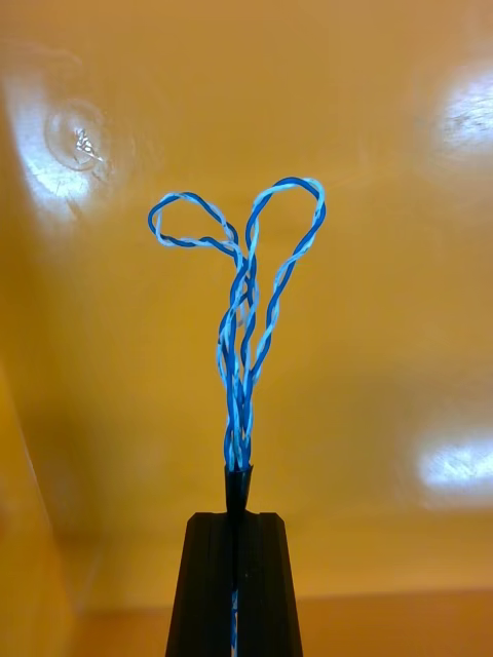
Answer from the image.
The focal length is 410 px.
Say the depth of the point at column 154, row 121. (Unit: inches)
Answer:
5.0 inches
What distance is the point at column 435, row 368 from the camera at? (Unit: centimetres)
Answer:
15.2 centimetres
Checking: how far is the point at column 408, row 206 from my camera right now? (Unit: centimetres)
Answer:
13.3 centimetres
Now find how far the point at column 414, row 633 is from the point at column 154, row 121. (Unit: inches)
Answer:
9.1 inches
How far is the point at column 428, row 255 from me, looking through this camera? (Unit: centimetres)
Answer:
13.8 centimetres
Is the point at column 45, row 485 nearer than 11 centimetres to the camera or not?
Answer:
no
